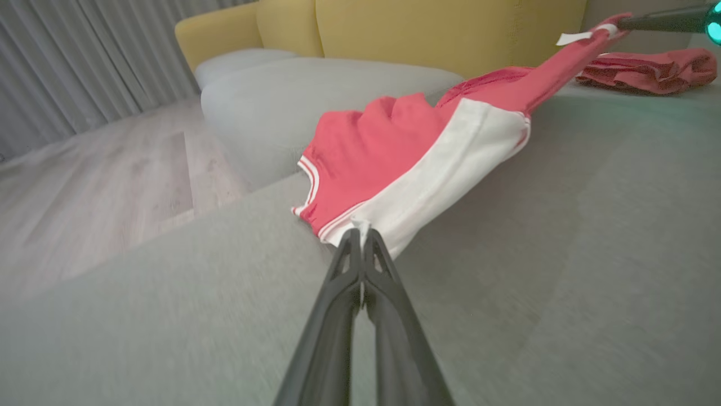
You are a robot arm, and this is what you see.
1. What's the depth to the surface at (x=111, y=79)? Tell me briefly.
In camera coordinates, the surface at (x=111, y=79) has a depth of 253.4 centimeters.
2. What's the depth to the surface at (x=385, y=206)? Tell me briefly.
In camera coordinates, the surface at (x=385, y=206) has a depth of 13.6 centimeters.
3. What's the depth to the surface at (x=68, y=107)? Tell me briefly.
In camera coordinates, the surface at (x=68, y=107) has a depth of 245.8 centimeters.
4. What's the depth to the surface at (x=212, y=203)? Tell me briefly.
In camera coordinates, the surface at (x=212, y=203) has a depth of 106.0 centimeters.
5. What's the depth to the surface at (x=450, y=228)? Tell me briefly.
In camera coordinates, the surface at (x=450, y=228) has a depth of 21.1 centimeters.
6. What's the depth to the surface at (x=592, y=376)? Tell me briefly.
In camera coordinates, the surface at (x=592, y=376) has a depth of 12.7 centimeters.
